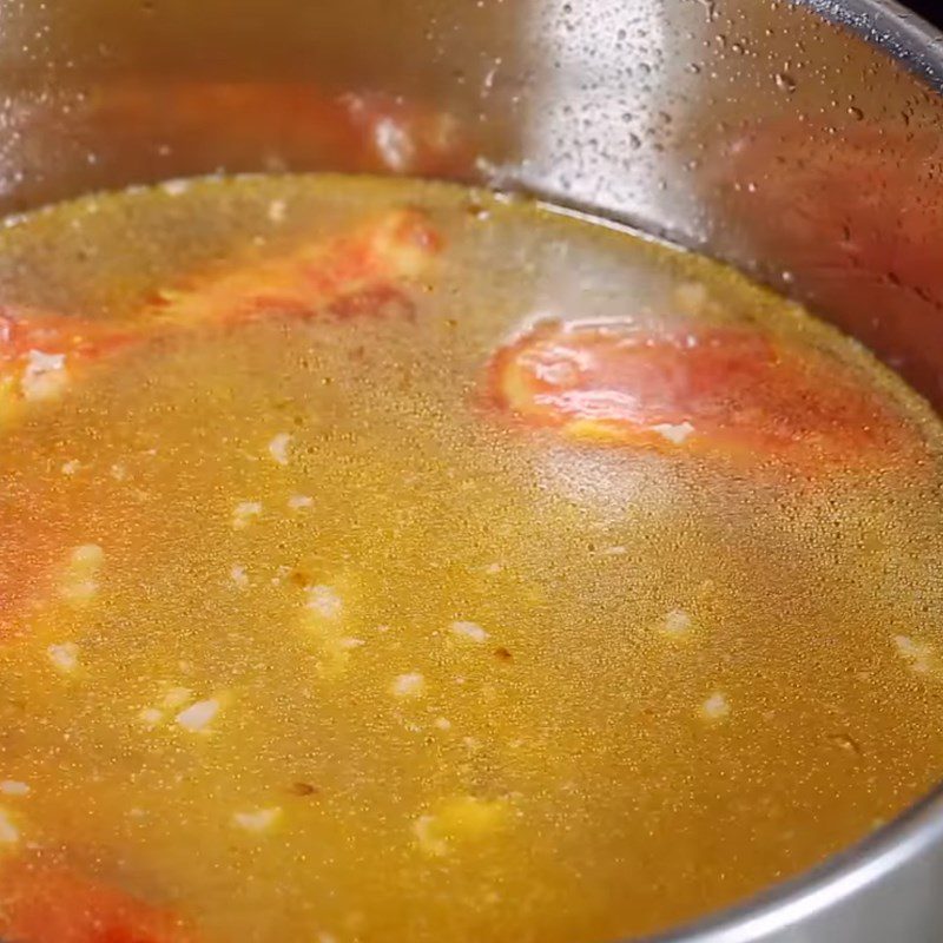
The z-distance from the camera to the tomato slice located at (x=696, y=394) is 38.0 cm.
The span of the tomato slice located at (x=696, y=394) along its longest direction is 6.0 cm.
